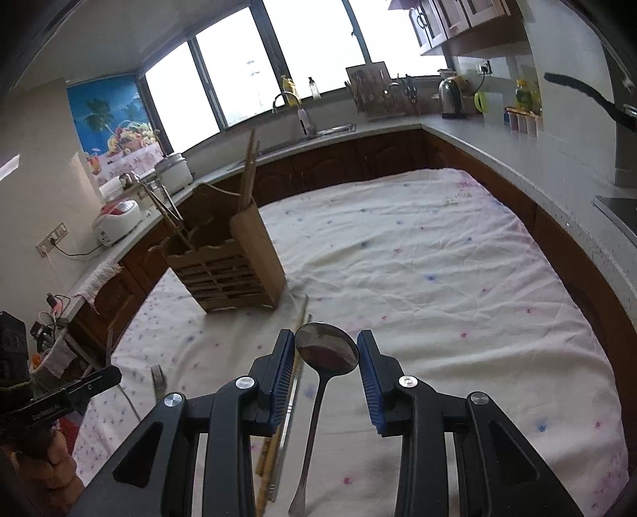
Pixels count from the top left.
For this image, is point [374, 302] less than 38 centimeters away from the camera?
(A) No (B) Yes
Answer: (B)
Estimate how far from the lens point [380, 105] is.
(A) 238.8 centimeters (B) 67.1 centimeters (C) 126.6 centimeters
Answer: (C)
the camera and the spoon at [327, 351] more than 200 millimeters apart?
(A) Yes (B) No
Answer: (B)
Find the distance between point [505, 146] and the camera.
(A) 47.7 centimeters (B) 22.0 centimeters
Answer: (A)
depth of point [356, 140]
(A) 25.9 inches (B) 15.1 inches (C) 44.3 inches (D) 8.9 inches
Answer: (C)
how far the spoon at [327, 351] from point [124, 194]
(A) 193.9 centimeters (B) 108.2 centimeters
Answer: (A)
